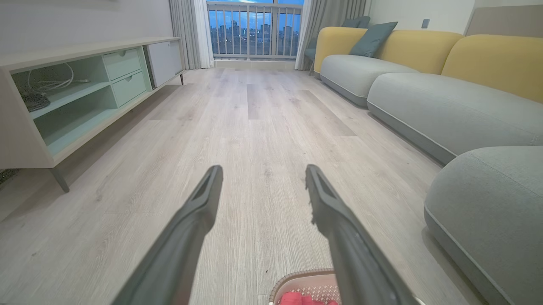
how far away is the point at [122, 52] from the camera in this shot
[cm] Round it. Around 123 centimeters.
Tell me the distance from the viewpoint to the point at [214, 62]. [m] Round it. Around 3.70 meters.
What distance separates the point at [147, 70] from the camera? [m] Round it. Around 1.56 meters.
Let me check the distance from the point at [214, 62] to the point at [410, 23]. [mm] Around 3006 millimeters.
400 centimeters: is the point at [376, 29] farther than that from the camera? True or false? False.
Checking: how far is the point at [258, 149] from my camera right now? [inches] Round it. Around 49 inches.
